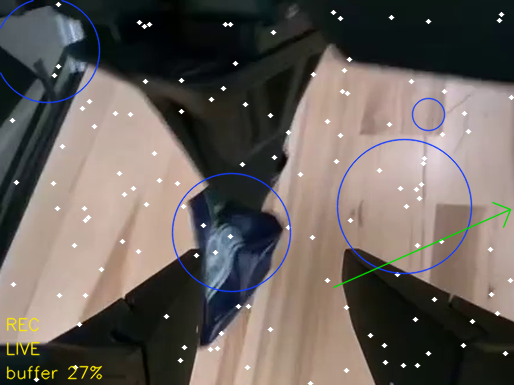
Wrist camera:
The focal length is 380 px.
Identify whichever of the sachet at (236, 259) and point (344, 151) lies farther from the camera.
Point (344, 151)
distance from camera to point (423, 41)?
Around 1.7 inches
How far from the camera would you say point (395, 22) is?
Around 1.7 inches
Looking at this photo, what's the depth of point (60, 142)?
Around 13.1 inches
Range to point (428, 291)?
Around 3.1 inches
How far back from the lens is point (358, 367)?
Around 7.0 inches
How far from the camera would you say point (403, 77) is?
Around 9.1 inches
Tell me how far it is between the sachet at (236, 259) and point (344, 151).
Around 4.7 inches
